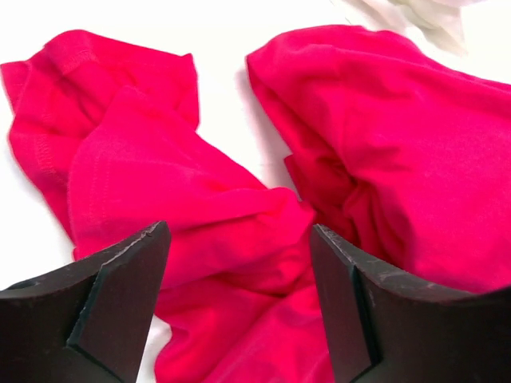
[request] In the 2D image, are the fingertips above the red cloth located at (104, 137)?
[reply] no
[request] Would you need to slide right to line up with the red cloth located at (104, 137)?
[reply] no
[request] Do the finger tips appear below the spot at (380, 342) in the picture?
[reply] no
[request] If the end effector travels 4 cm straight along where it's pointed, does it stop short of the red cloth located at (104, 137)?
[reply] yes
